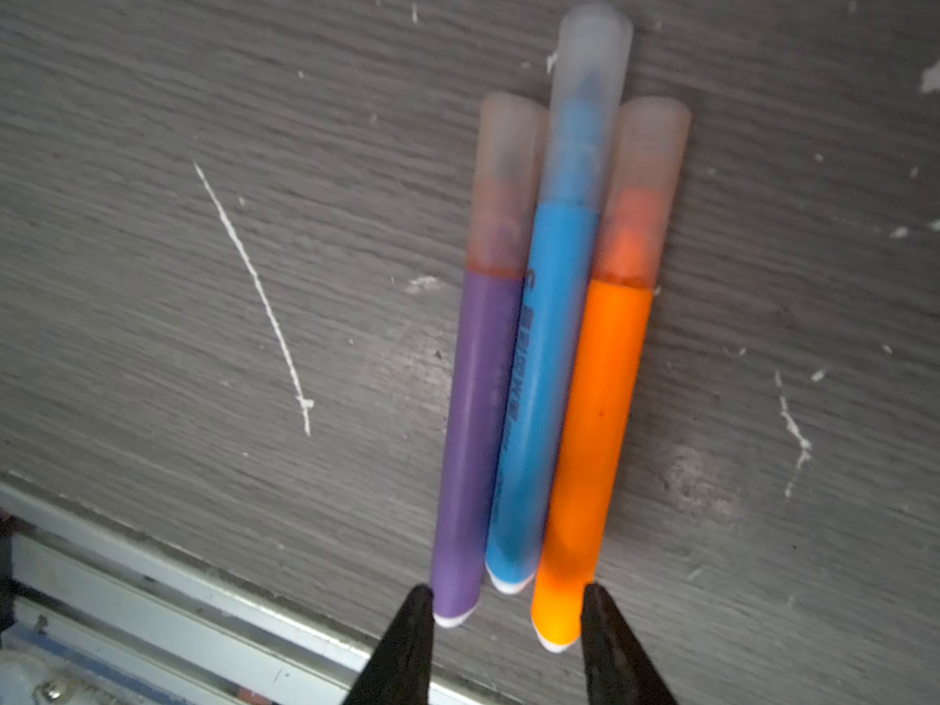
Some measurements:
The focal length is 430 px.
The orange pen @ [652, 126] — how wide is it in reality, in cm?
about 1.4cm
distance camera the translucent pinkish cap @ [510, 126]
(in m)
about 0.093m
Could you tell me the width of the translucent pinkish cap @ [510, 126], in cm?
about 1.5cm
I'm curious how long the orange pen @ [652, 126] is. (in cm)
about 12.9cm
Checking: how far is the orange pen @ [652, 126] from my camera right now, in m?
about 0.087m
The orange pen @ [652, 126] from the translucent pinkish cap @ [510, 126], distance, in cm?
about 2.9cm
